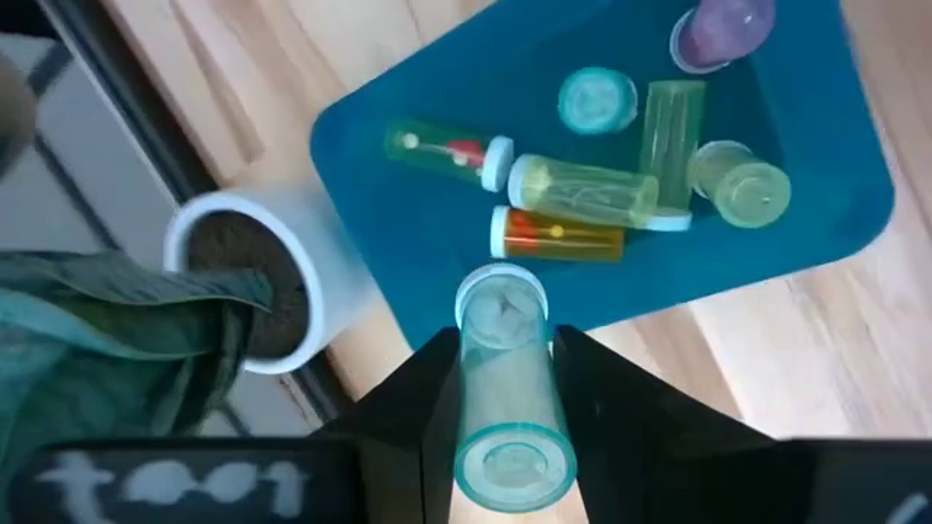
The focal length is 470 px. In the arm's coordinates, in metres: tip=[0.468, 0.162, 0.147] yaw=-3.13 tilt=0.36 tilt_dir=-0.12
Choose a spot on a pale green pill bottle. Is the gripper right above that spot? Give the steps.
Pale green pill bottle: at (501, 386)
Going straight down, the gripper lands at: (513, 348)
Gap right in the picture ≈ 0.004 m
Gap up in the picture ≈ 0.005 m, ignoring height (the point only appears below the landing spot because of the viewpoint)
Picture right, in the arm's axes = (cos(yaw), sin(yaw)) = (cos(-3.13), sin(-3.13)) = (-1.000, -0.012)
Picture up, in the arm's axes = (-sin(yaw), cos(yaw)) = (0.012, -1.000)
Move = gap right * picture right + gap up * picture up = 0.004 * (-1.000, -0.012) + 0.005 * (0.012, -1.000) = (-0.004, -0.005) m
New position = tip + move = (0.468, 0.162) + (-0.004, -0.005) = (0.464, 0.157) m
Length of the move = sqrt((-0.004)^2 + (-0.005)^2) = 0.006 m
Lined up (within 0.02 m)? 0.006 < 0.02, so yes
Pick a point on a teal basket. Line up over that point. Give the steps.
Teal basket: at (816, 219)
Going straight down, the gripper lands at: (513, 348)
Gap right in the picture ≈ 0.082 m
Gap up in the picture ≈ 0.018 m
Picture right, in the arm's axes = (cos(yaw), sin(yaw)) = (cos(-3.13), sin(-3.13)) = (-1.000, -0.012)
Picture up, in the arm's axes = (-sin(yaw), cos(yaw)) = (0.012, -1.000)
Move = gap right * picture right + gap up * picture up = 0.082 * (-1.000, -0.012) + 0.018 * (0.012, -1.000) = (-0.082, -0.019) m
New position = tip + move = (0.468, 0.162) + (-0.082, -0.019) = (0.386, 0.143) m
Length of the move = sqrt((-0.082)^2 + (-0.019)^2) = 0.084 m
Lined up already (within 0.02 m)? 0.084 >= 0.02, so no
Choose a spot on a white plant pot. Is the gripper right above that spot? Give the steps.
White plant pot: at (338, 265)
Going straight down, the gripper lands at: (513, 348)
Gap right in the picture ≈ -0.111 m
Gap up in the picture ≈ -0.016 m, ignoring height (the point only appears above the landing spot because of the viewpoint)
Picture right, in the arm's axes = (cos(yaw), sin(yaw)) = (cos(-3.13), sin(-3.13)) = (-1.000, -0.012)
Picture up, in the arm's axes = (-sin(yaw), cos(yaw)) = (0.012, -1.000)
Move = gap right * picture right + gap up * picture up = -0.111 * (-1.000, -0.012) + (-0.016) * (0.012, -1.000) = (0.111, 0.017) m
New position = tip + move = (0.468, 0.162) + (0.111, 0.017) = (0.579, 0.179) m
Length of the move = sqrt(0.111^2 + 0.017^2) = 0.112 m
Lined up (within 0.02 m)? 0.112 >= 0.02, so no
